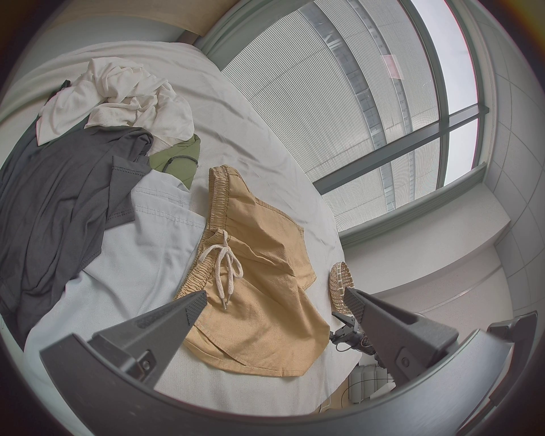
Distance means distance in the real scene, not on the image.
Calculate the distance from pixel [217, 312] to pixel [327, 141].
1.407 m
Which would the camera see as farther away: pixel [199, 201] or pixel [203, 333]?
pixel [199, 201]
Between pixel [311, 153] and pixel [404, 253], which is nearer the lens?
pixel [311, 153]
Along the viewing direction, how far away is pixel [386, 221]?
1.599 m
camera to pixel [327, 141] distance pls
1.177 m
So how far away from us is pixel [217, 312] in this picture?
0.205 m
